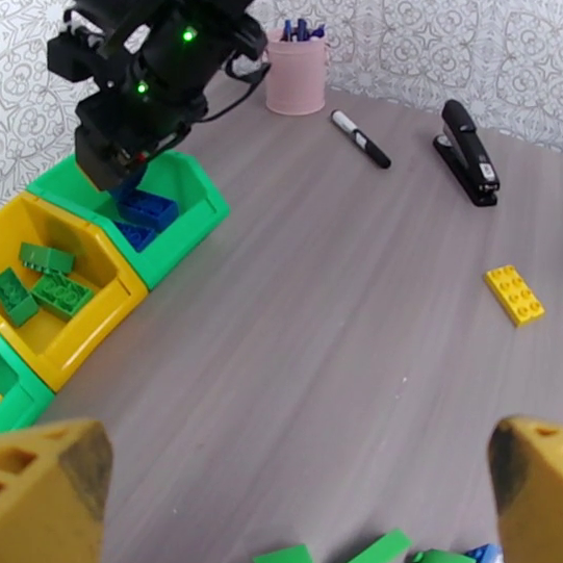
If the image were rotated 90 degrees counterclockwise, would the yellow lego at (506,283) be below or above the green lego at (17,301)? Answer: above
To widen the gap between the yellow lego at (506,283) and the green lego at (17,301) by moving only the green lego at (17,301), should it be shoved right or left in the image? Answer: left
